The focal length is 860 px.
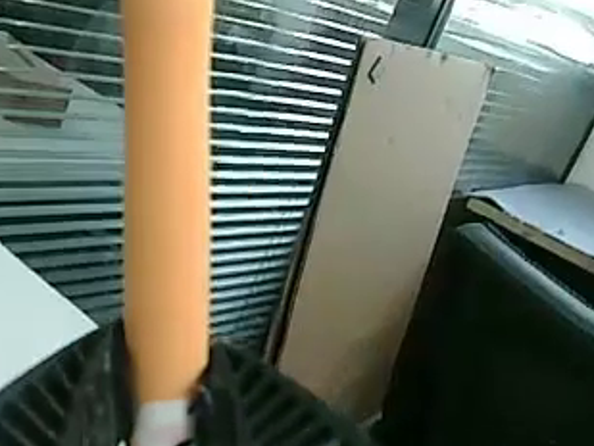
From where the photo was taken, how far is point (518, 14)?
1350 mm

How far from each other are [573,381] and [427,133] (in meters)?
0.753

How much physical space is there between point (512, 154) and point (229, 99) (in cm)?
73.4

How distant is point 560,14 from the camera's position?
1.458 m

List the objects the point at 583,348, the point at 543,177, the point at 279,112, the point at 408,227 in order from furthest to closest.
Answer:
1. the point at 543,177
2. the point at 408,227
3. the point at 279,112
4. the point at 583,348

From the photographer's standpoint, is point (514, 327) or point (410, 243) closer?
point (514, 327)

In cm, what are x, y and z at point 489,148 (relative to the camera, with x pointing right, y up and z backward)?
(32.0, 12.4, -149.5)

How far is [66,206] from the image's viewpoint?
0.906m

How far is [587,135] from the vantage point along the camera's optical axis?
5.964 ft

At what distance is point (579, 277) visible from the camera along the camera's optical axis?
143.9 cm

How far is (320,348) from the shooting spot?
126.1 centimetres

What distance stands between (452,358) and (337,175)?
0.504m

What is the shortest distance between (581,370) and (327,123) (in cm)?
67.9

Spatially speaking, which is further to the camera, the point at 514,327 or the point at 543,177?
the point at 543,177

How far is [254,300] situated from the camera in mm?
1214

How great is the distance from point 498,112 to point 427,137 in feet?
0.807

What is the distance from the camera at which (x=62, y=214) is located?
0.907 m

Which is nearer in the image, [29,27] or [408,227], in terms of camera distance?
[29,27]

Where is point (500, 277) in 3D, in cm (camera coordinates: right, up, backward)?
(12.5, -3.4, -55.2)

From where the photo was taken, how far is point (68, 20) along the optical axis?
2.616 feet

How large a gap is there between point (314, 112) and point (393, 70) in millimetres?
112

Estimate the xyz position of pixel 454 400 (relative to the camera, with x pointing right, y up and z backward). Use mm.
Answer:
(114, -130, -653)

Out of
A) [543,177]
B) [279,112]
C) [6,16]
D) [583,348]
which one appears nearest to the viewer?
[583,348]
